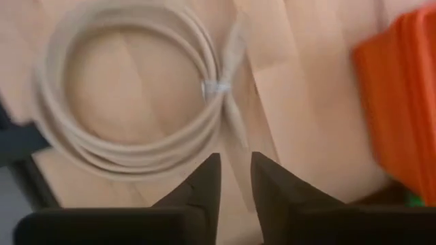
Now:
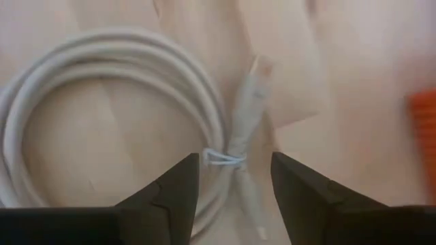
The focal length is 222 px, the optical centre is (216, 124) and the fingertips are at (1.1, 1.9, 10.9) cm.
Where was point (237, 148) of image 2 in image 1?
[226, 78]
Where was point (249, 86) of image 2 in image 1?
[234, 32]
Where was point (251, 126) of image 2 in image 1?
[236, 62]
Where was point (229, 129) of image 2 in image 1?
[219, 63]
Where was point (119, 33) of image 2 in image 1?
out of view
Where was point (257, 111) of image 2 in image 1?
[240, 50]
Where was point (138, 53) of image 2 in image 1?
[153, 8]
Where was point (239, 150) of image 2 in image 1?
[227, 79]
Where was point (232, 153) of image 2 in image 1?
[222, 81]
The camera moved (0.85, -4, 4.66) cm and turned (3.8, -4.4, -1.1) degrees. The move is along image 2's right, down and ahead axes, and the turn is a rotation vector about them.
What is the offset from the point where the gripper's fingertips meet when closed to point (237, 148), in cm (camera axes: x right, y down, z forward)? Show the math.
Match in image 1: (226, 78)
Lens distortion: small
With the camera's turn undone = (226, 78) rotated by (-3.8, 4.4, 1.1) degrees = (244, 93)
Parallax in y = 93 − 148 = -55 px
Pixels from centre = 93 − 124 = -31 px
Depth = (focal length × move down − pixels from centre × move ahead) / parallax = (222 × (-4) − (-31) × 4.66) / (-55) = (-888 − (-144.46)) / (-55) = -743.54 / (-55) = 13.5 cm
Right of the camera = (x − centre x) × depth / focal length = (237 − 216) × 13.5 / 222 = 1.3 cm
Down from the camera = (y − centre y) × depth / focal length = (148 − 124) × 13.5 / 222 = 1.5 cm
From the fingertips = (right, down, depth) − fingertips = (1.3, 1.5, 13.5) − (1.1, 1.9, 10.9) = (0.2, -0.4, 2.6) cm
Between the fingers? no
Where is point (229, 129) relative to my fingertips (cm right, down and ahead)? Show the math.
Match in image 1: (219, 63)
Lens distortion: small
With the camera's turn undone = (219, 63) rotated by (-3.8, 4.4, 1.1) degrees = (237, 79)
Parallax in y = 79 − 129 = -50 px
Pixels from centre = 79 − 124 = -45 px
Depth = (focal length × move down − pixels from centre × move ahead) / parallax = (222 × (-4) − (-45) × 4.66) / (-50) = (-888 − (-209.7)) / (-50) = -678.3 / (-50) = 13.6 cm
Right of the camera = (x − centre x) × depth / focal length = (229 − 216) × 13.6 / 222 = 0.8 cm
Down from the camera = (y − centre y) × depth / focal length = (129 − 124) × 13.6 / 222 = 0.3 cm
From the fingertips = (right, down, depth) − fingertips = (0.8, 0.3, 13.6) − (1.1, 1.9, 10.9) = (-0.3, -1.6, 2.7) cm
Between the fingers? no
